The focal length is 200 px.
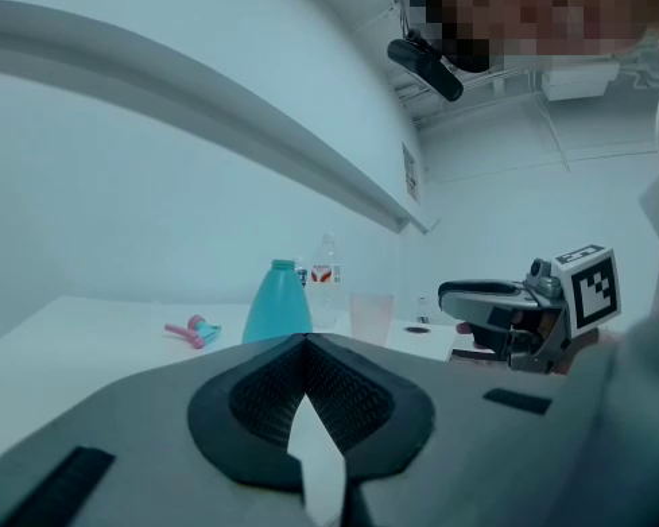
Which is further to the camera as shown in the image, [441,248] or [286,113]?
[441,248]

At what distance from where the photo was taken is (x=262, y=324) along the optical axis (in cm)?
19.9

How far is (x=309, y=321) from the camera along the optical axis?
0.736 feet

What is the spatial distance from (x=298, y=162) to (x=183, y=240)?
0.667m

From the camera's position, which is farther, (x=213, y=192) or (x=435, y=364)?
(x=213, y=192)

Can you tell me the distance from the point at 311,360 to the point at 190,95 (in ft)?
2.968

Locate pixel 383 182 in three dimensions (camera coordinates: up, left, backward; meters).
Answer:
(0.562, -0.392, -1.360)

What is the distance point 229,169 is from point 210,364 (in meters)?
0.782

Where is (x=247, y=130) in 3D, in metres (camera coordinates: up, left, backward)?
(0.557, 0.336, -0.695)

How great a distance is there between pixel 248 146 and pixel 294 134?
0.216 m

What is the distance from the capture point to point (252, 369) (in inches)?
2.73

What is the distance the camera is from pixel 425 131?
8.292ft

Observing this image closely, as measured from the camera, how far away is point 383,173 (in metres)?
1.375

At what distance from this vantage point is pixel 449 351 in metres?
0.360

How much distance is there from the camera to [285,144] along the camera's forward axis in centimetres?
85.3

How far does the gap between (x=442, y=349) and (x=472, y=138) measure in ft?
10.083

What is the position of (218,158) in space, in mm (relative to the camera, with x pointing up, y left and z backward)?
(384, 404, -618)

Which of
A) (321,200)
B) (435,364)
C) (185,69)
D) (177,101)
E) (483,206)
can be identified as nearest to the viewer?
(435,364)

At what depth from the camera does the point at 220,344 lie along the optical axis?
299 millimetres

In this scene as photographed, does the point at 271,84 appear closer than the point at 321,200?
Yes

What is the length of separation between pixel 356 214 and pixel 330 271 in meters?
0.953

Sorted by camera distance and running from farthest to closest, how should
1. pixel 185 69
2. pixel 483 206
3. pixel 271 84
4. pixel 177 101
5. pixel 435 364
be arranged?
pixel 483 206
pixel 271 84
pixel 177 101
pixel 185 69
pixel 435 364

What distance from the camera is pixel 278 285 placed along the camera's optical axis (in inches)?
8.29
